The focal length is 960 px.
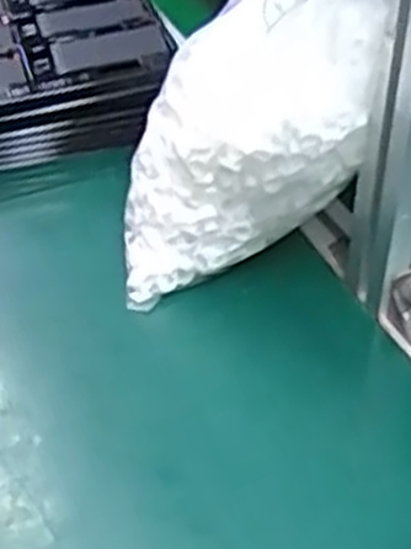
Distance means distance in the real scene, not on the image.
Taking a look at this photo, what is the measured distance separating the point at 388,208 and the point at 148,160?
0.459 ft

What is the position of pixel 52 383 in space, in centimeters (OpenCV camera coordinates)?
(-8.6, 6.1, 53.3)

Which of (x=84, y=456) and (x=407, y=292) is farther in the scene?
(x=407, y=292)

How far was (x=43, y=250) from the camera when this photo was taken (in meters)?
0.631

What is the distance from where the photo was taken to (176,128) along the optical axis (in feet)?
1.800

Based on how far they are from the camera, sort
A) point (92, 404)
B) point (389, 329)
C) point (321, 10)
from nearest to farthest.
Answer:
point (321, 10)
point (92, 404)
point (389, 329)

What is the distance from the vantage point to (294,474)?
0.503 metres

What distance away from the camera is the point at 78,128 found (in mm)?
699

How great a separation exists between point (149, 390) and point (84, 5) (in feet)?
1.247

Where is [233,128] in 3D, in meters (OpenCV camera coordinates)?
(0.014, -0.077, 0.518)

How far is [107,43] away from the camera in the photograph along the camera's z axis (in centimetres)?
73.6

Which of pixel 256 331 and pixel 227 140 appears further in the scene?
pixel 256 331

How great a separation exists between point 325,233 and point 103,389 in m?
0.185

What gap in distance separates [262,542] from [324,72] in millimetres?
234

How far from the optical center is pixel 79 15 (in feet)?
2.529

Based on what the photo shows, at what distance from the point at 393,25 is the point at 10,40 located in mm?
351

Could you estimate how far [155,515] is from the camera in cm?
47.1

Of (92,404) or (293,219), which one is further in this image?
(293,219)

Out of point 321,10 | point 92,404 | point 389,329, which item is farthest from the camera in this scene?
point 389,329

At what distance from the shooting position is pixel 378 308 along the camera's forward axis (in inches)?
22.79

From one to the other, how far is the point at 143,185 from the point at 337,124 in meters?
0.128

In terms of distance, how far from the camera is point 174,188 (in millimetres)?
561

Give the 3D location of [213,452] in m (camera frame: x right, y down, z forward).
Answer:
(0.004, 0.094, 0.506)
